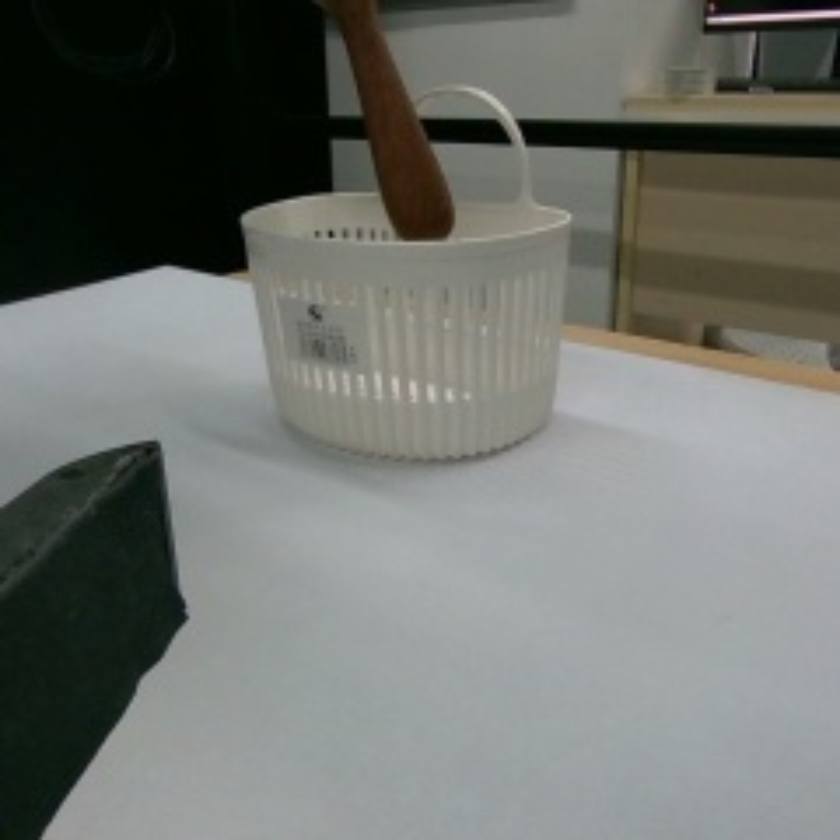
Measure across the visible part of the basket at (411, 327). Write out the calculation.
Real size ≈ 14.2 cm
Edges: (260, 306), (566, 252)
Apparent size = √((566 - 260)² + (306 - 252)²) = 311 px
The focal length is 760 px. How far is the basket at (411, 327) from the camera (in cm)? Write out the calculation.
Distance from the camera = focal length · real size / apparent size = 760 · 14.2 / 311 = 34.7 cm
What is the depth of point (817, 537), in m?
0.290
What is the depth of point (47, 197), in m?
1.113
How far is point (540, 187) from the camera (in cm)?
156.5
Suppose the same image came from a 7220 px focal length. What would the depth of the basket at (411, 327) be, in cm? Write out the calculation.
Distance from the camera = focal length · real size / apparent size = 7220 · 14.2 / 311 = 329.7 cm
